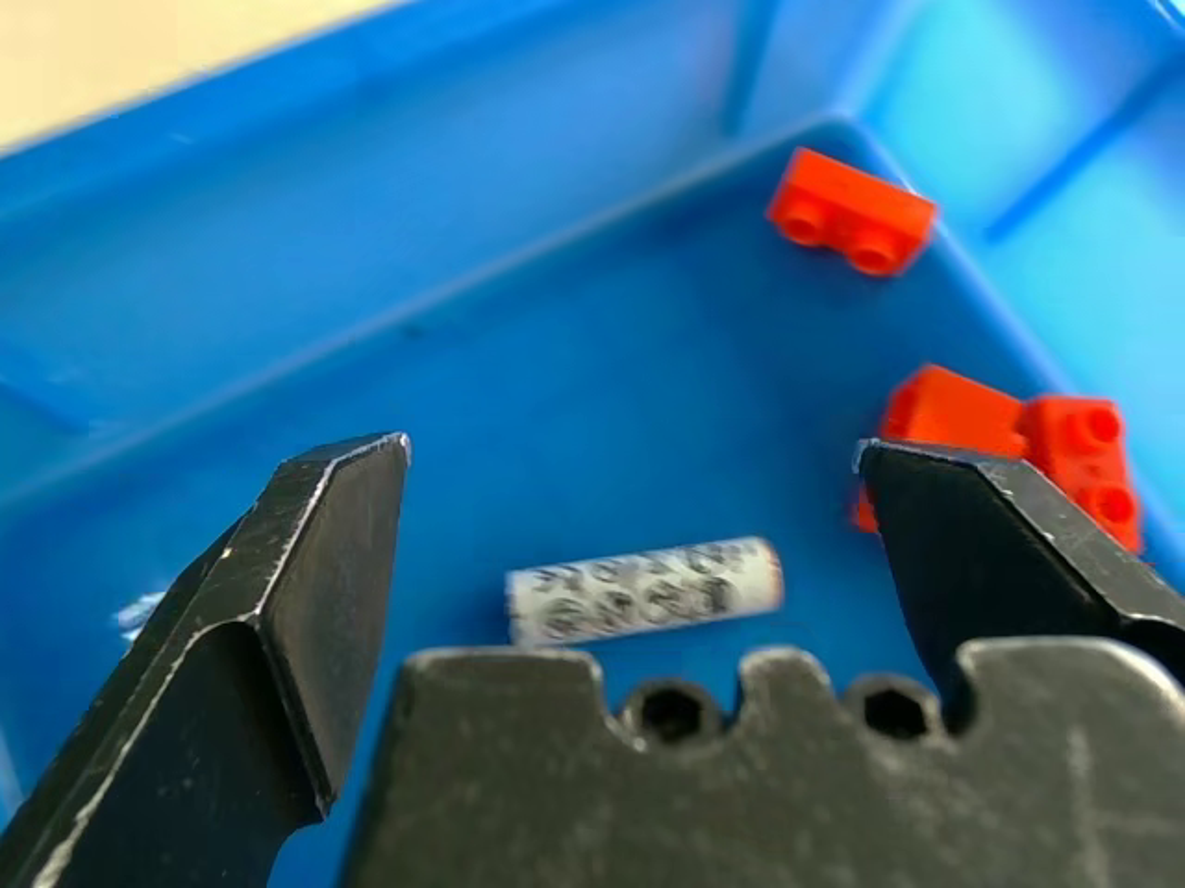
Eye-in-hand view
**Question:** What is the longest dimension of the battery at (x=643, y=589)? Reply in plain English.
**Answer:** It's 49 mm long.

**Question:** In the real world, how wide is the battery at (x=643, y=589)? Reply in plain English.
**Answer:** 13 mm or so.

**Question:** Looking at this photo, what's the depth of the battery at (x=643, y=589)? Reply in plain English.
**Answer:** Roughly 127 mm.

